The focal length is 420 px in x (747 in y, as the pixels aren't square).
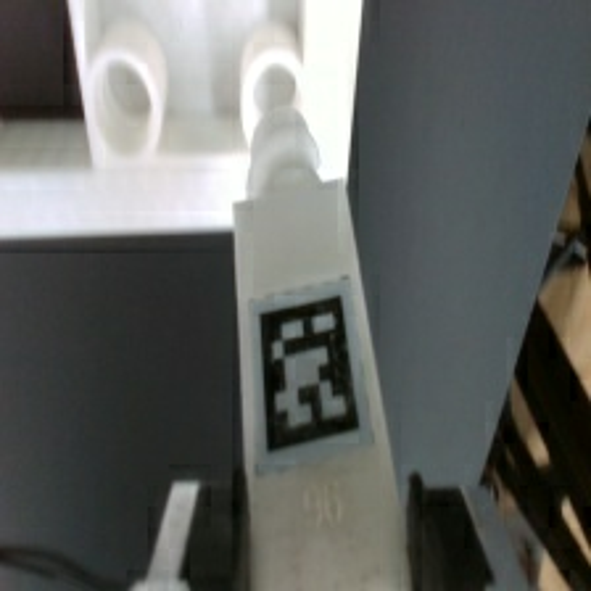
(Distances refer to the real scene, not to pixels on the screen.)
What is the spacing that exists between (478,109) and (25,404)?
0.987 feet

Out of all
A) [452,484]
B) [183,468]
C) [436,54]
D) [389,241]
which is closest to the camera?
[436,54]

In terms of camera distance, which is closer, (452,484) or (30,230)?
(30,230)

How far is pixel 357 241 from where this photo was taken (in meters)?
0.260

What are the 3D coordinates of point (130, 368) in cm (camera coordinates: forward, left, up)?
(27.3, 11.1, -2.8)

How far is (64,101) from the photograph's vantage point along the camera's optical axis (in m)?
0.209

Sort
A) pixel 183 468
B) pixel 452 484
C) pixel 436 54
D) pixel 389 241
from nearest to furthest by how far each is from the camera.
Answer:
pixel 436 54, pixel 389 241, pixel 183 468, pixel 452 484

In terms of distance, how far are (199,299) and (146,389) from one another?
0.185ft

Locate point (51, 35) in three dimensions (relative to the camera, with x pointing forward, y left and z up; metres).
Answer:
(0.198, 0.118, 0.068)

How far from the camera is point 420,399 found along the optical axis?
317 mm

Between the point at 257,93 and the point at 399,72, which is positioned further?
the point at 399,72

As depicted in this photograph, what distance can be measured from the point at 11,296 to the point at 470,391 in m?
0.313

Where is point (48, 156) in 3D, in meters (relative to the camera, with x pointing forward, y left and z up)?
(0.200, 0.120, 0.036)

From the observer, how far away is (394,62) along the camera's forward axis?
0.733 ft

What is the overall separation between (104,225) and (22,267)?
7.2 cm

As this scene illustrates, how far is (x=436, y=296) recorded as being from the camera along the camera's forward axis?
28.4cm

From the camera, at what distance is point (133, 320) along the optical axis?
26.0 cm

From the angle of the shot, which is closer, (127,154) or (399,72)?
(127,154)

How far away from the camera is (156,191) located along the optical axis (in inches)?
7.96

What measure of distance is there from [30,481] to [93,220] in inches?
6.45

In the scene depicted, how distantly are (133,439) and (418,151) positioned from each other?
8.69 inches

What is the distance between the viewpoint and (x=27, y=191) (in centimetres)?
19.4

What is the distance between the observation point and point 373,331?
11.33 inches
